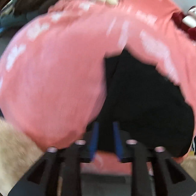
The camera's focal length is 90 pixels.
[request] In three-dimensional space, how far apart are the pink flowered cloth near <53, 75> and the black garment near <143, 98>?
[reply] 22.1 centimeters
[request] If I drew a straight line from the surface at <55, 94> to the surface at <38, 72>, how long would it be?
[reply] 8.6 centimeters
[request] From where this photo was taken, how far away is the black garment near <143, 98>?
[reply] 20.5 centimeters
[request] Please report the distance between the lens and the surface at <151, 34>.
[reply] 37.1 centimeters
[request] How much farther into the scene does the surface at <38, 72> lie than the surface at <87, 145>?
[reply] 12.3 centimeters
[request] how far is it the surface at <150, 108> to the surface at <66, 26>
[reply] 42.8 centimeters
